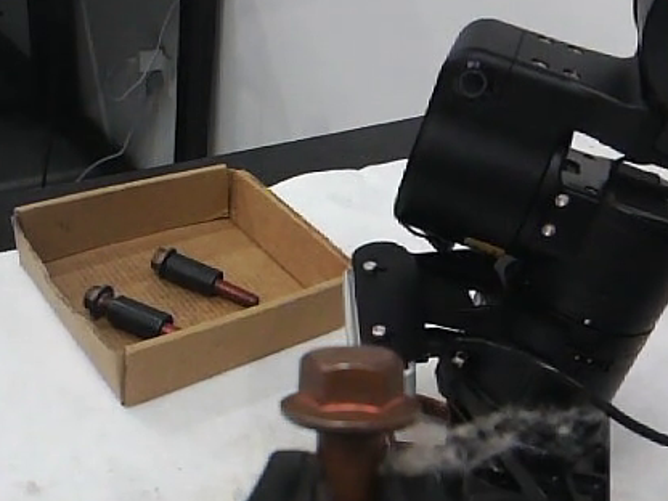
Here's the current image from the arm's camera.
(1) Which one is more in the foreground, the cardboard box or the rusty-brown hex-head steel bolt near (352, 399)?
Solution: In this photo, of the cardboard box and the rusty-brown hex-head steel bolt near (352, 399), the one closer to the camera is the rusty-brown hex-head steel bolt.
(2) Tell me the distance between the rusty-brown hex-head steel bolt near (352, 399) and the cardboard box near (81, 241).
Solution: The rusty-brown hex-head steel bolt near (352, 399) and the cardboard box near (81, 241) are 447 millimetres apart.
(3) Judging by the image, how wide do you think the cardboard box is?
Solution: The breadth of the cardboard box is about 166 millimetres.
